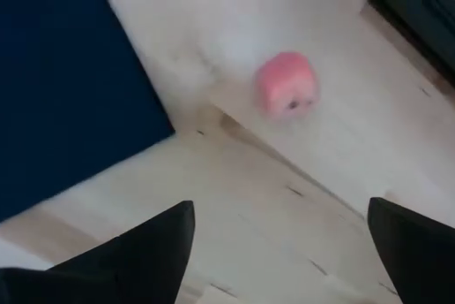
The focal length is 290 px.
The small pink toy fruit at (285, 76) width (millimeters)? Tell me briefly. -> Best guess: 28 millimetres.
